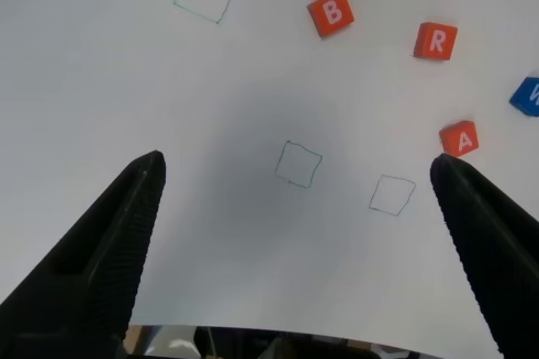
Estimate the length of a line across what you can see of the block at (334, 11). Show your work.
True size ≈ 3.2 cm
Edges: (314, 21), (349, 5)
Apparent size = √((349 − 314)² + (21 − 5)²) = 38 px
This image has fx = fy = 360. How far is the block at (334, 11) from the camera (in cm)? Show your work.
Distance = focal length × true size / apparent size = 360 × 3.2 / 38 = 30.3 cm
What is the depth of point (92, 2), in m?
0.287
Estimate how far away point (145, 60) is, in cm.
30.6
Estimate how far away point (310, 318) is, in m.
0.412
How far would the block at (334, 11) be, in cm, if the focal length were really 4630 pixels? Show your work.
Distance = focal length × true size / apparent size = 4630 × 3.2 / 38 = 389.9 cm
